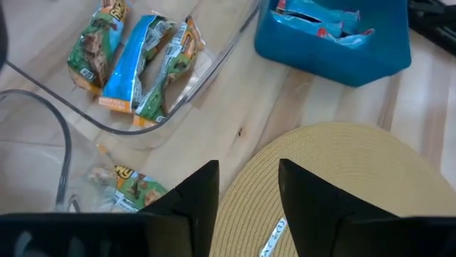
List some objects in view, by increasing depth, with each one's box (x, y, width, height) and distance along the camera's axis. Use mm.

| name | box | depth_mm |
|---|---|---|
| clear plastic container | [0, 90, 117, 123] | 212 |
| green snack bar | [98, 14, 75, 99] | 217 |
| green snack bar | [67, 0, 61, 95] | 218 |
| green snack bar | [113, 166, 54, 46] | 221 |
| green snack bar | [133, 16, 71, 111] | 237 |
| clear plastic container | [4, 0, 254, 148] | 244 |
| blue plastic bin | [254, 0, 157, 87] | 288 |
| round woven placemat | [211, 123, 245, 134] | 295 |

